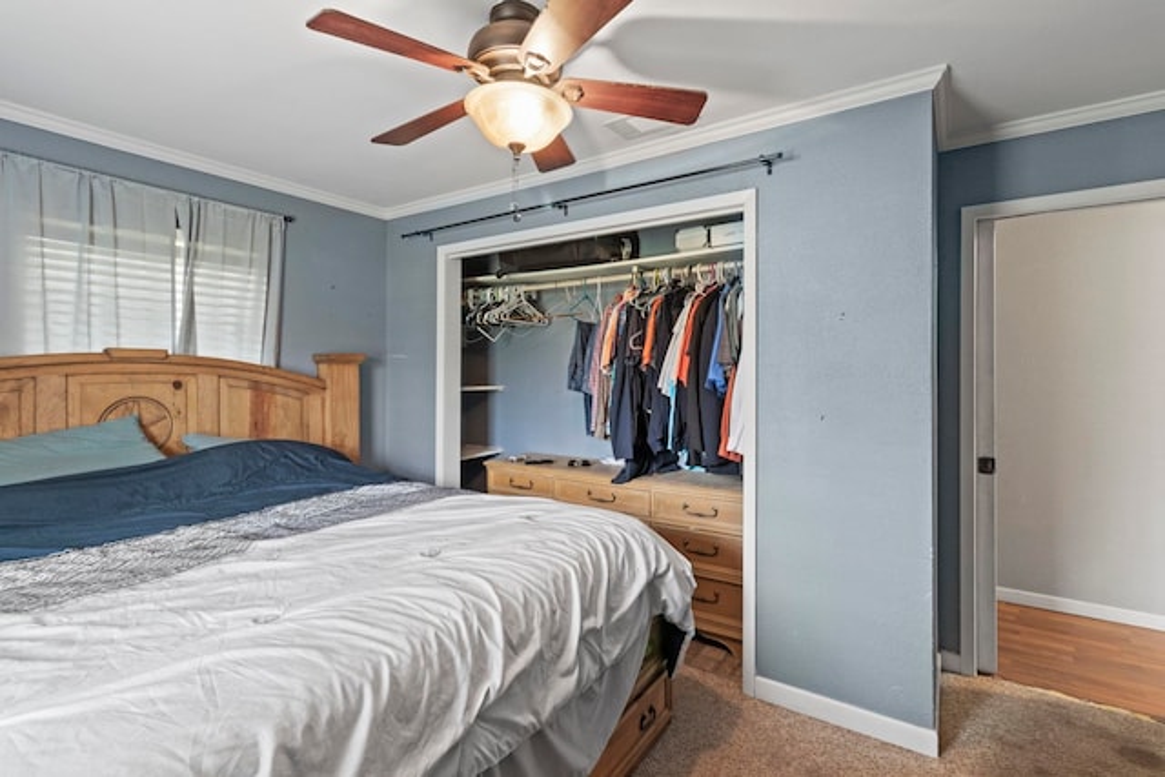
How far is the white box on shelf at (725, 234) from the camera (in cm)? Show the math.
Edges: (706, 236), (744, 232)
Actual size ≈ 18.6 cm
Apparent size = √((744 - 706)² + (236 - 232)²) = 38 px
Focal length ≈ 560 px
Distance = focal length · actual size / apparent size = 560 · 18.6 / 38 = 274.1 cm
